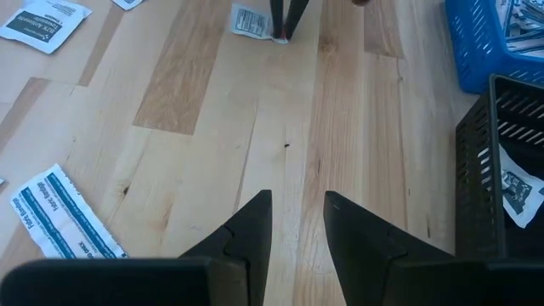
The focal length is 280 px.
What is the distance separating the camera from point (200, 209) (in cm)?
18.6

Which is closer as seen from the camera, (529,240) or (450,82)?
(529,240)

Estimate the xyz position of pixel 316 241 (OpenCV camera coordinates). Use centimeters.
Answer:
(3.0, 5.8, 18.5)

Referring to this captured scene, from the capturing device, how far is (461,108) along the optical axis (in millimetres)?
242

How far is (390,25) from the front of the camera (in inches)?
10.80

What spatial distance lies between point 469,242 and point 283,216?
0.393 ft

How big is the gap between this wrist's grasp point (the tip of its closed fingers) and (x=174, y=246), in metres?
0.106

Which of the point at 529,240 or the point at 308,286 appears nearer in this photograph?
the point at 308,286

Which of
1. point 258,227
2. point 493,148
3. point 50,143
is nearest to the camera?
point 258,227

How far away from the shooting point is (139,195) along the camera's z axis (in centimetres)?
18.5

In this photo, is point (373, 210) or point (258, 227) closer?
point (258, 227)

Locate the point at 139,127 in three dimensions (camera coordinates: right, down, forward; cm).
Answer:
(-9.9, -2.0, 20.5)

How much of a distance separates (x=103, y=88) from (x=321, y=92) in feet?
0.574

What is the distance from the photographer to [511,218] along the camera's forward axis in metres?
0.201

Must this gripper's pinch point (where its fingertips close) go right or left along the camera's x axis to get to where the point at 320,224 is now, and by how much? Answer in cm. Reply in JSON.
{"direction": "right", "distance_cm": 2.2}

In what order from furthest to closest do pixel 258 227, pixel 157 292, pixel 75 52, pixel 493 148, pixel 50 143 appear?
pixel 75 52 → pixel 50 143 → pixel 493 148 → pixel 258 227 → pixel 157 292

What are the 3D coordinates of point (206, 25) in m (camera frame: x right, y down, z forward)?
(-0.059, -0.117, 0.250)

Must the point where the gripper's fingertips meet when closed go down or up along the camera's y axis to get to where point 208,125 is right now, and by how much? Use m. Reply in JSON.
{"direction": "up", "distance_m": 0.041}

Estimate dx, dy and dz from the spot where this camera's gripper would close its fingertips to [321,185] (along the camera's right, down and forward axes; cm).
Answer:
(2.5, 0.4, 9.2)

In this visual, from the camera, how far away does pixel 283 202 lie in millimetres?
193

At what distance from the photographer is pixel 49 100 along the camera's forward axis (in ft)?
0.674

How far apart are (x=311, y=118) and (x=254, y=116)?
0.150ft

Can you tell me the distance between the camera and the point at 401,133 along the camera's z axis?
0.226 meters

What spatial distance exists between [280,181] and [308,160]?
2.8 centimetres

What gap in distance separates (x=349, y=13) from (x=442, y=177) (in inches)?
7.07

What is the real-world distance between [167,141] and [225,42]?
4.14 inches

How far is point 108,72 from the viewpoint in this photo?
0.220m
